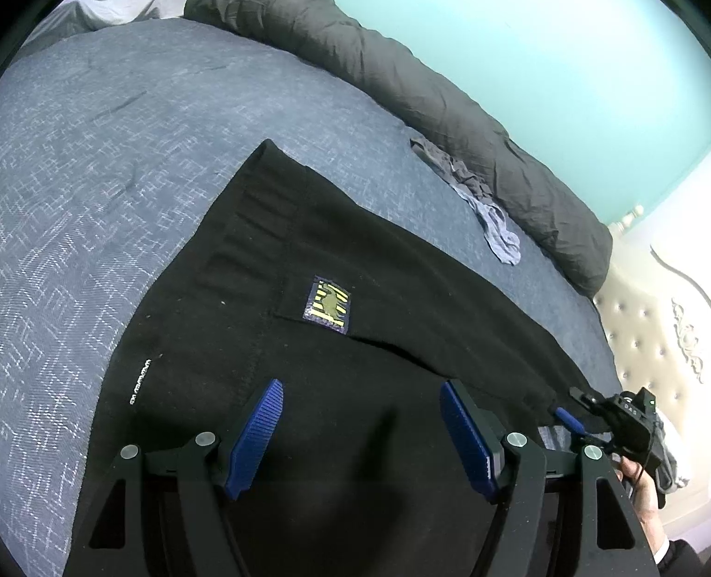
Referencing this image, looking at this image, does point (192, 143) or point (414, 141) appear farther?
point (414, 141)

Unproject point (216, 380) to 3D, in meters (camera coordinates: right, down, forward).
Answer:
(-0.064, 0.041, 0.115)

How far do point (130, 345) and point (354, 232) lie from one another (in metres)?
0.172

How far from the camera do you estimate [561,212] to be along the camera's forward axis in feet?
2.626

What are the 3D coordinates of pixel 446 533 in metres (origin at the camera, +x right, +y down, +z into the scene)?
(0.053, 0.142, 0.115)

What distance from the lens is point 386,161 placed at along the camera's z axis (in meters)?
0.425

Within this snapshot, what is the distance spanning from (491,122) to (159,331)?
96.2cm

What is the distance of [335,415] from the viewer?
13.9cm

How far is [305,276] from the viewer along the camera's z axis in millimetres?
179

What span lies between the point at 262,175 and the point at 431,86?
2.252 ft

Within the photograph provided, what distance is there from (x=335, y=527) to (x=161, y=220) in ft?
0.666

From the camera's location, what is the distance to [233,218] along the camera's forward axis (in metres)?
0.174

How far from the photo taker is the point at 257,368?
13.1cm

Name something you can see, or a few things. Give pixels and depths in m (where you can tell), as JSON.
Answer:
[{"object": "rolled dark grey duvet", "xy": [429, 95], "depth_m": 0.613}, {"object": "blue patterned bedsheet", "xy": [81, 197]}, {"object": "black garment", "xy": [313, 359], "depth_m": 0.151}, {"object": "small crumpled grey-blue garment", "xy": [491, 216], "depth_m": 0.628}, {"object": "tufted cream headboard", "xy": [661, 341]}]

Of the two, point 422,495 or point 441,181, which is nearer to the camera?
point 422,495

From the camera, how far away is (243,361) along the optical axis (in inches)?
5.08

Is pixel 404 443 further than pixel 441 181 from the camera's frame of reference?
No

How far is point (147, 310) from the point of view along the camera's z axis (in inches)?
4.49
